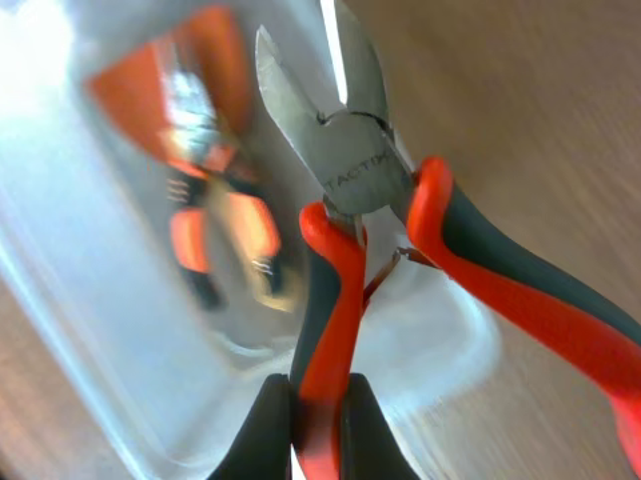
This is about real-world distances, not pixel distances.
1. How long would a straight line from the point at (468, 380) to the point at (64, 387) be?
The point at (468, 380) and the point at (64, 387) sit about 11.8 inches from each other.
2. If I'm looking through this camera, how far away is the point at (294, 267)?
Seen from the camera, the point at (294, 267) lies at a depth of 10.7 inches.
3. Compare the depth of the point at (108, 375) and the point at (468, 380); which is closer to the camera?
For the point at (108, 375) versus the point at (468, 380), closer to the camera is the point at (468, 380).
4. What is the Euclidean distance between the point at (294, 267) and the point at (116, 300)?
The segment joining the point at (294, 267) and the point at (116, 300) has a length of 5.5 inches.
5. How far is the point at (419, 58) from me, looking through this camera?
The estimated depth of the point at (419, 58) from the camera is 9.8 inches.
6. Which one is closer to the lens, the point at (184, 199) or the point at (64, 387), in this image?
Measured from the camera, the closer of the point at (184, 199) and the point at (64, 387) is the point at (184, 199).
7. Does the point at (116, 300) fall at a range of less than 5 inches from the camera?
No
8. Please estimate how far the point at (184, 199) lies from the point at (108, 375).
In the real scene, the point at (184, 199) and the point at (108, 375) are separated by 6.4 inches, point to point.
